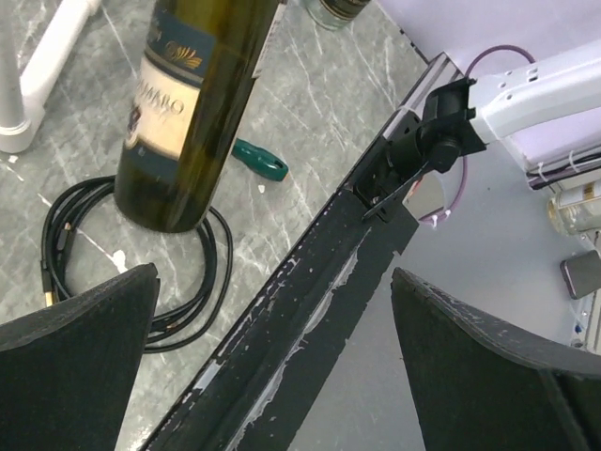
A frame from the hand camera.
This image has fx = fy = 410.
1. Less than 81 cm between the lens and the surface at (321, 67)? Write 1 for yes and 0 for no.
1
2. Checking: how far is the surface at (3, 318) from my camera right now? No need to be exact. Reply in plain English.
That's 32 cm.
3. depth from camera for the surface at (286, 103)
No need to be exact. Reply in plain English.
Close to 53 cm.
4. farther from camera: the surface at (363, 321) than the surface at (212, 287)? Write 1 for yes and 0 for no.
1
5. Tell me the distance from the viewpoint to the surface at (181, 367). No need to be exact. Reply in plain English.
Estimated at 38 cm.
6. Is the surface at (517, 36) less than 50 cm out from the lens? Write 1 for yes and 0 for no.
0
